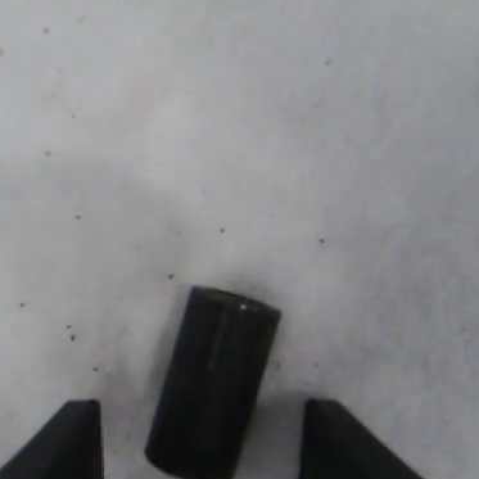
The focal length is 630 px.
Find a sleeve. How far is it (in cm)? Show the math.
Pixel: (211, 384)
Edge pixels: (167, 374), (255, 400)
Span in the image = sqrt((255 - 167)**2 + (400 - 374)**2) = 92 px
Physical span ~ 1.7 cm
Depth = focal length * physical span / span in the image = 630 * 1.7 / 92 = 11.6 cm
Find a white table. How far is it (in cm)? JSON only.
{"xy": [401, 149], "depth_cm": 11.9}
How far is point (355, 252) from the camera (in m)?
0.12
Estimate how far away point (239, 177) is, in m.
0.12
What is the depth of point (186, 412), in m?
0.11
